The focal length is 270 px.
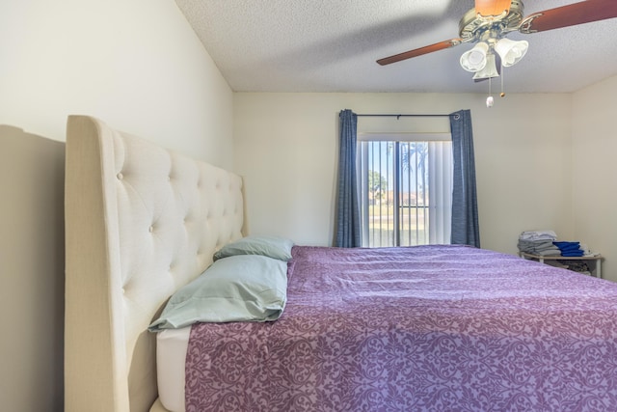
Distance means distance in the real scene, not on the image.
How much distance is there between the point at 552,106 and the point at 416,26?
230cm

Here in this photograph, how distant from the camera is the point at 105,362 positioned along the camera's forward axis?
0.68 meters

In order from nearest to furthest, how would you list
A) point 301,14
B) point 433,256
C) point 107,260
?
point 107,260 < point 301,14 < point 433,256

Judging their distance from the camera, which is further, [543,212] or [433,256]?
[543,212]

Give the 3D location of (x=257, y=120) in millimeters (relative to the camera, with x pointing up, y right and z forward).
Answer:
(916, -540, 2840)

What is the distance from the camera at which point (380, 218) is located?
2934 millimetres

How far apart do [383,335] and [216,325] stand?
0.54 m

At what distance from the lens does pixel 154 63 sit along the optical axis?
1269mm

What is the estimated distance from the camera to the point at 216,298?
3.14 ft

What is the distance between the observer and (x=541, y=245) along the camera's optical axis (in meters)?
2.73

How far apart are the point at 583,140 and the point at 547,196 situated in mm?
665

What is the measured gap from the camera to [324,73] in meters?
2.42

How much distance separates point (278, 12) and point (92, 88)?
1201mm

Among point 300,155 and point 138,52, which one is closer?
point 138,52

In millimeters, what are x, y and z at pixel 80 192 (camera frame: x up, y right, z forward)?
(34, -566, 661)

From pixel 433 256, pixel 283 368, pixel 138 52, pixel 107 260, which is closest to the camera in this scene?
pixel 107 260

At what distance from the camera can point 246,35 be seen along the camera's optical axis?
1835 mm

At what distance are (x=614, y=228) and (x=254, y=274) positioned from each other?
3503 millimetres

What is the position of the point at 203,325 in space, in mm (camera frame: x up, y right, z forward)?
(-388, -340, 864)

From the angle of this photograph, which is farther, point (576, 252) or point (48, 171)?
point (576, 252)

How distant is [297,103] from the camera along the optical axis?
2844 mm

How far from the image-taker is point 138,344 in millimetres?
806

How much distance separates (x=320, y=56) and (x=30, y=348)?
2268 mm
